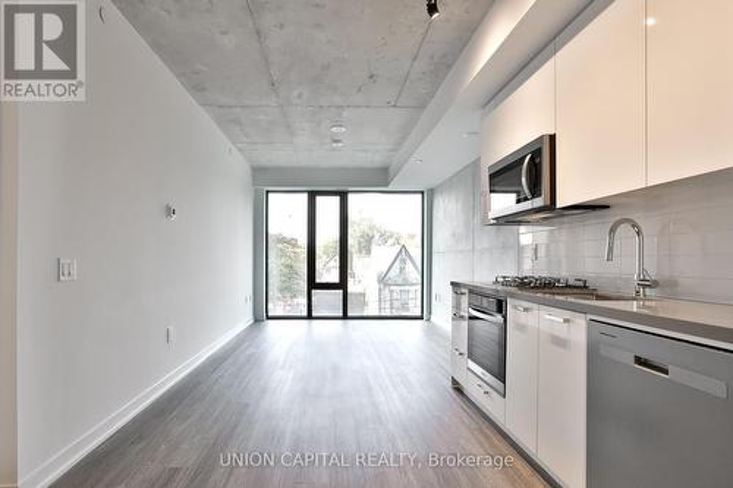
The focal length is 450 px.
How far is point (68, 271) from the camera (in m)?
2.305
